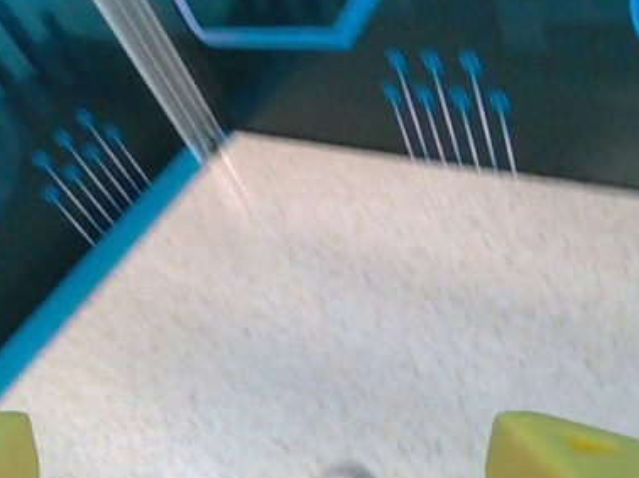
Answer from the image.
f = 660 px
Q1. What's the distance from my viewpoint to point x=420, y=151 (mm)?
A1. 694

Q2. What's the distance from my viewpoint to point x=313, y=411 (mm)?
A2. 543

Q3. What's the distance from my viewpoint to point x=458, y=68 (mm)?
A3. 582

